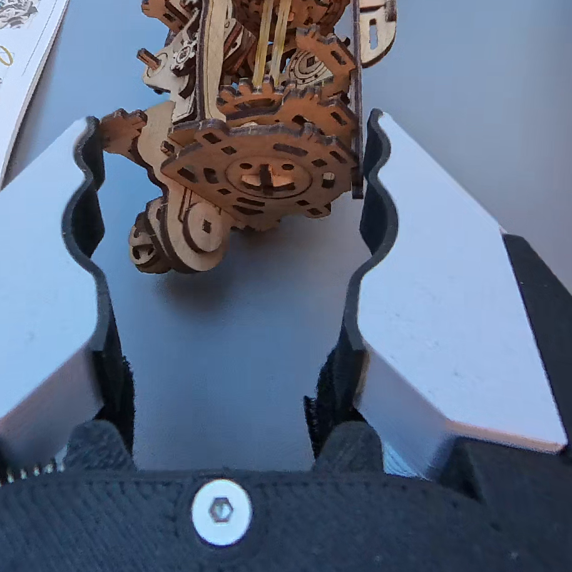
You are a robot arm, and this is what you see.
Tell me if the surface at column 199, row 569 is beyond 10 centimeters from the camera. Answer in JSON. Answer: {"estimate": false}
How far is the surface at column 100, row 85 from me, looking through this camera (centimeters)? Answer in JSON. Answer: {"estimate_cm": 19.9}
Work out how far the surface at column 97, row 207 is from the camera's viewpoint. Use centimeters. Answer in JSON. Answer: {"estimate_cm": 10.1}
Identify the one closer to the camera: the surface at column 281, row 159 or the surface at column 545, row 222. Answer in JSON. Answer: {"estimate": "surface at column 281, row 159"}
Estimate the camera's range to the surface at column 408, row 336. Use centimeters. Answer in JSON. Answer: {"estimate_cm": 7.8}
